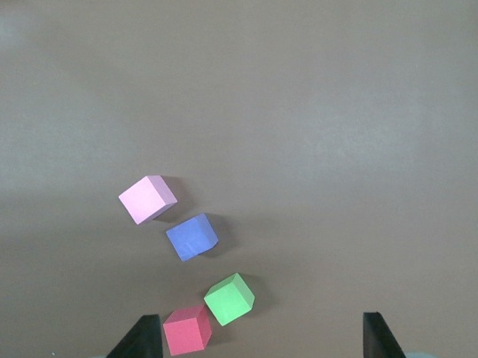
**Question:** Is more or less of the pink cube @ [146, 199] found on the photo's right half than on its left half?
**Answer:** less

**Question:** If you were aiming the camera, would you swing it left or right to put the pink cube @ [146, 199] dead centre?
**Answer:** left

